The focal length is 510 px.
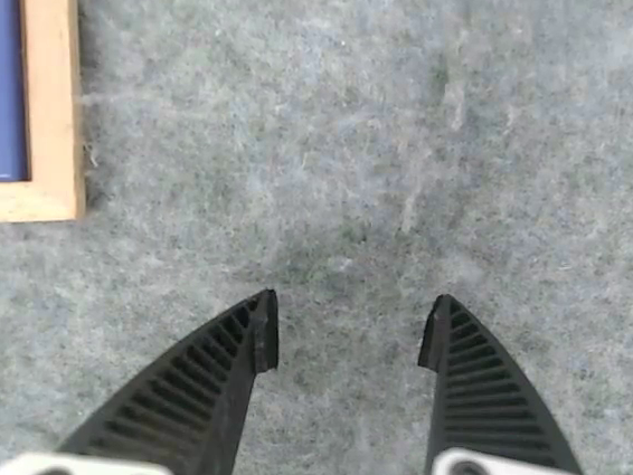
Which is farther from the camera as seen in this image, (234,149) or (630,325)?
(630,325)

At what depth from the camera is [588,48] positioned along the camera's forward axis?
6.22 inches

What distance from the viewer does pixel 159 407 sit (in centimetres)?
8.8

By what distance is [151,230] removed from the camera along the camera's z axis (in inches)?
5.24

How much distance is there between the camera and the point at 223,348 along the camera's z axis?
0.108 metres

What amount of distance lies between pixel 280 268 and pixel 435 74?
0.237 feet

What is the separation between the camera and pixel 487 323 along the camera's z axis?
156mm

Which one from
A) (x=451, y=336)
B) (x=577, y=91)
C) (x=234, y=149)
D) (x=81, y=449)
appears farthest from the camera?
(x=577, y=91)

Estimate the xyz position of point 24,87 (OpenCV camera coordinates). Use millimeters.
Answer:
(-71, -36, 120)

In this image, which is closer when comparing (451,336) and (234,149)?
(451,336)

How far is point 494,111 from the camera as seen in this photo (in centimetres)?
15.3

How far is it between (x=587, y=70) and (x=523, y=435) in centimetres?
12.1

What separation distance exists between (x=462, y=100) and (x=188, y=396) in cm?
11.2

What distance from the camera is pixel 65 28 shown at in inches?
4.75

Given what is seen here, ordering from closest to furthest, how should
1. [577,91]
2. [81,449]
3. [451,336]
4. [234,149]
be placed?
1. [81,449]
2. [451,336]
3. [234,149]
4. [577,91]

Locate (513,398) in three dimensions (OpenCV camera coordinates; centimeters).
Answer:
(3.5, 2.9, 9.4)

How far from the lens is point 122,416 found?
0.085 m

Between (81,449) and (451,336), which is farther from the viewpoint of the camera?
(451,336)

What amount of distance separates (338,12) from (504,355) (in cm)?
10.0

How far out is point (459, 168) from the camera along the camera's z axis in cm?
15.1

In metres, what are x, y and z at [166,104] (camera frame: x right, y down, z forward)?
(-0.040, -0.035, 0.132)

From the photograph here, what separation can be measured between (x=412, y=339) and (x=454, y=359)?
0.150ft

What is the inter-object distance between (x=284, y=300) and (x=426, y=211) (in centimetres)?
4.9
